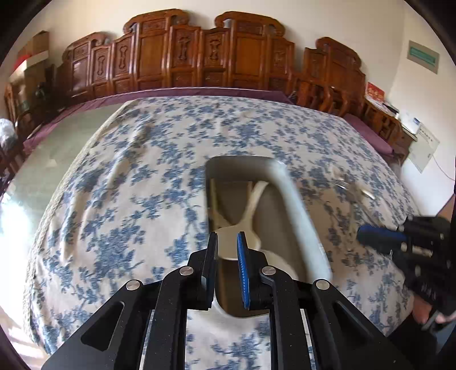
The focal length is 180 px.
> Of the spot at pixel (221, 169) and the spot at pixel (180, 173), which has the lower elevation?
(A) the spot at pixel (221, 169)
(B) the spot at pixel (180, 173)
B
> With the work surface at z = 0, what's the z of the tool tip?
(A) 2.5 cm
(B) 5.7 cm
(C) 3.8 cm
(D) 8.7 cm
D
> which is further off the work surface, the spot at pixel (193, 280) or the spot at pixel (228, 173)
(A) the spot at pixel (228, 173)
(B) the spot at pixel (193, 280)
B
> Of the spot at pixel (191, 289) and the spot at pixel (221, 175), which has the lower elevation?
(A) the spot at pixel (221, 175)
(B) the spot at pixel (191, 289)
A
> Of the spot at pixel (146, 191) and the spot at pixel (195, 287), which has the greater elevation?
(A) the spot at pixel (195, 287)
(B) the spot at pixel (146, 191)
A
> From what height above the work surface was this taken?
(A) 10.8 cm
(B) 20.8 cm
B
